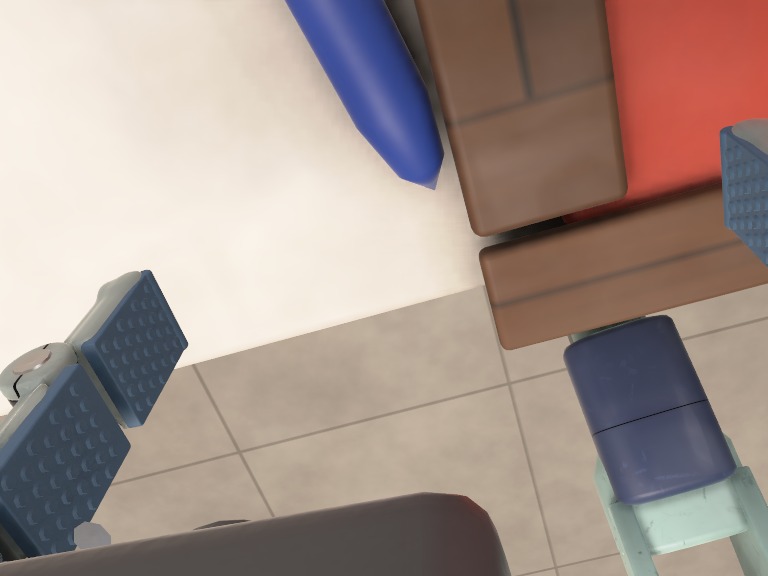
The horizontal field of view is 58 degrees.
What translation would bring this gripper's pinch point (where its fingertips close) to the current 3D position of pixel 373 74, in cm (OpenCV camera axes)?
(-1.3, -4.8, 2.0)

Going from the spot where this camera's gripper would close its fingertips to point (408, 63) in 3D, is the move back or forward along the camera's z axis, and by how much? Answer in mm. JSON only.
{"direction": "forward", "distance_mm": 24}

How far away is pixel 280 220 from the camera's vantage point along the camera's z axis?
23.6 cm

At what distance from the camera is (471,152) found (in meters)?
0.206

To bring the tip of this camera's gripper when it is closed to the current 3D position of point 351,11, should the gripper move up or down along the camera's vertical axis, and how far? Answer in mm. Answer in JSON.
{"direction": "up", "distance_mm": 62}

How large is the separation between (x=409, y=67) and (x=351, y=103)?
1.9 cm

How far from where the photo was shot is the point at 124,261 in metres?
0.241

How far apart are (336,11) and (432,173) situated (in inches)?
2.17

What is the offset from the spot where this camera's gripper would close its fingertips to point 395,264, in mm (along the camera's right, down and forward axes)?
(-6, 2, 74)

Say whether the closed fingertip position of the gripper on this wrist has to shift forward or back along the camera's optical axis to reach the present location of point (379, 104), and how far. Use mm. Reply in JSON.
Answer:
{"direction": "forward", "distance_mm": 24}

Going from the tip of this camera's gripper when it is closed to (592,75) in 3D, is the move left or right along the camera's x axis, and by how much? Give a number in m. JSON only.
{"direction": "right", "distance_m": 0.048}

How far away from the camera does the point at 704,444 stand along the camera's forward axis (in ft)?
1.558

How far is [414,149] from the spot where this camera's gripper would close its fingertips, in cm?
4.5

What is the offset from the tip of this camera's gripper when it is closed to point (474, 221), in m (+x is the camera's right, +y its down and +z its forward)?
(0.018, -0.011, 0.047)

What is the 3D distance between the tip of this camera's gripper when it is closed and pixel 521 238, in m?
0.064

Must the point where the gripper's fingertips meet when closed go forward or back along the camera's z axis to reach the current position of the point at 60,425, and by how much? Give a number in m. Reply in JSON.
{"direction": "back", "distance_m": 0.037}

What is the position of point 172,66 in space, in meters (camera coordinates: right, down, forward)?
(-0.064, -0.067, 0.210)

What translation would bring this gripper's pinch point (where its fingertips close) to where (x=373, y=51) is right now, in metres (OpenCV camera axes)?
(-0.013, -0.054, 0.017)

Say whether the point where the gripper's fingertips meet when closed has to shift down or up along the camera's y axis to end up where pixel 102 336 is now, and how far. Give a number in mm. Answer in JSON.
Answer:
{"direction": "down", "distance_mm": 21}
